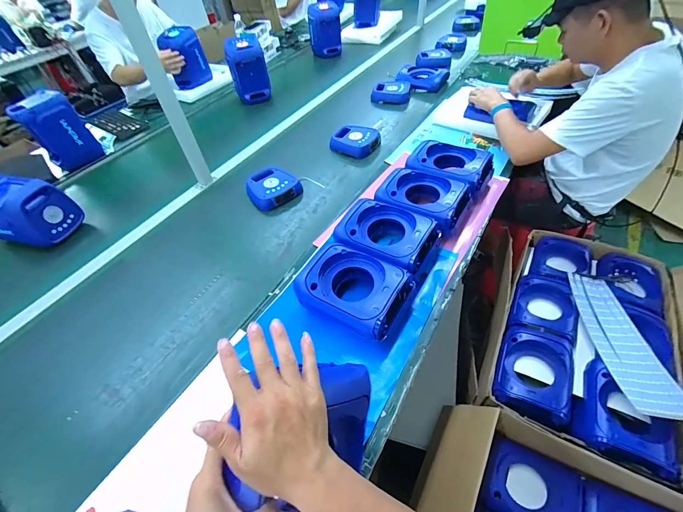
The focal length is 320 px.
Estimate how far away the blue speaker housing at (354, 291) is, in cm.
73.6
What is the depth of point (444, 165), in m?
0.927
